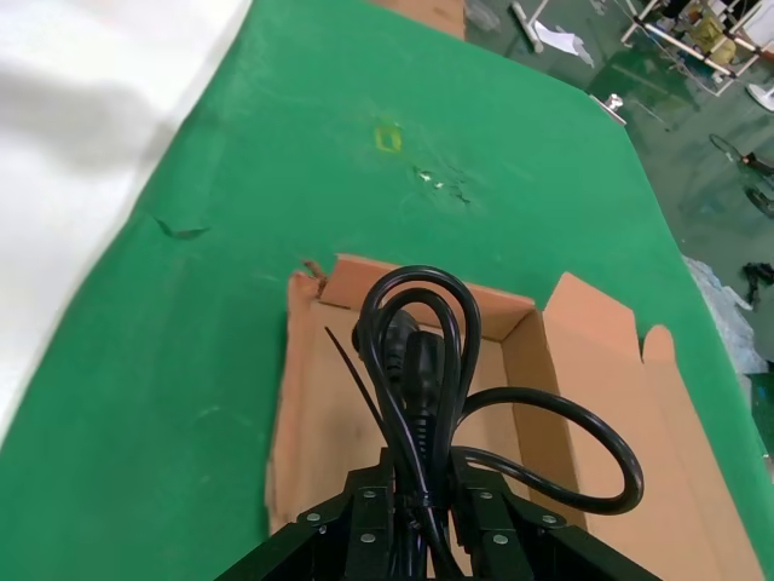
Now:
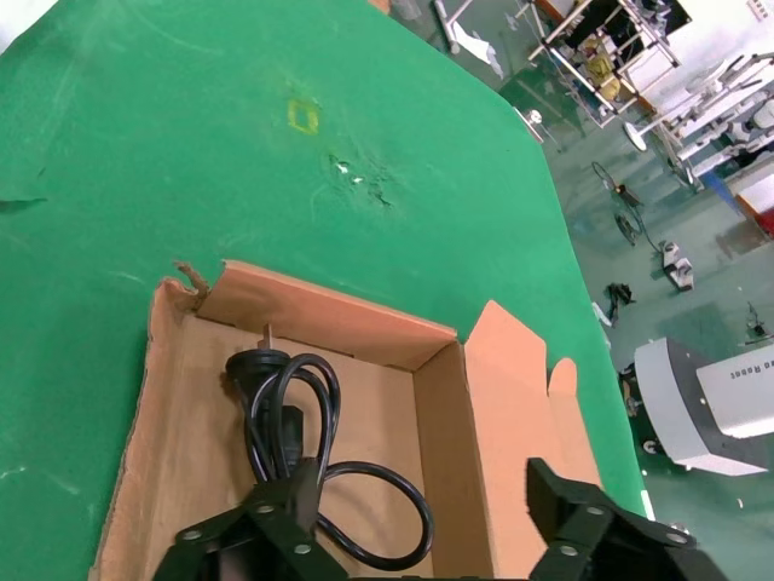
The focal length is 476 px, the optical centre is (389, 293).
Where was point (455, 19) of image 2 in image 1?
[535, 19]
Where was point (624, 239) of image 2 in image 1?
[761, 213]
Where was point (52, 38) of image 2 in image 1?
[205, 114]
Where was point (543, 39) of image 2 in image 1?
[636, 17]
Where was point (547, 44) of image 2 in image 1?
[641, 21]
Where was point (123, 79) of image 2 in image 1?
[251, 134]
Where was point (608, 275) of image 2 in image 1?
[744, 255]
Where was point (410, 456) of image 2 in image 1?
[503, 411]
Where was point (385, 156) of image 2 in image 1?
[463, 161]
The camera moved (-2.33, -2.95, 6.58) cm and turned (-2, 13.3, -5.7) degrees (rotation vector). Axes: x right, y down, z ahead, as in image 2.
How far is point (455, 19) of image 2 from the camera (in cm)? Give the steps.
Match in image 1: (535, 19)
Lens distortion: small
Without the rotation = (535, 19) rotated by (2, -13.3, 5.7) degrees = (448, 21)
Shift in x = 448 - 455 = -7 px, too small to triangulate
Depth by eye: about 336.0 cm
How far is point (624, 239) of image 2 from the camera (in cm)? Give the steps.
Match in image 1: (761, 213)
Lens distortion: small
Without the rotation = (761, 213) rotated by (2, -13.3, 5.7) degrees = (615, 235)
Shift in x = 615 - 624 = -9 px, too small to triangulate
Depth by eye: about 337.3 cm
